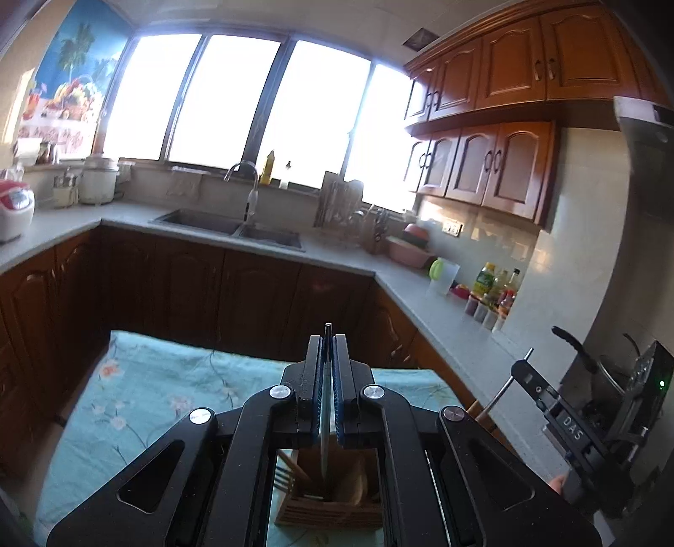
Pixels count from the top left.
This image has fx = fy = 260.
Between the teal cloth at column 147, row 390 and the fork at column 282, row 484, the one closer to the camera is the fork.
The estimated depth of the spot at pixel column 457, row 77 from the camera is 0.92 m.
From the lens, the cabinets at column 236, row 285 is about 1.16 m away.
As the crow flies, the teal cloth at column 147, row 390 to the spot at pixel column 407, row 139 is 1.99 m.
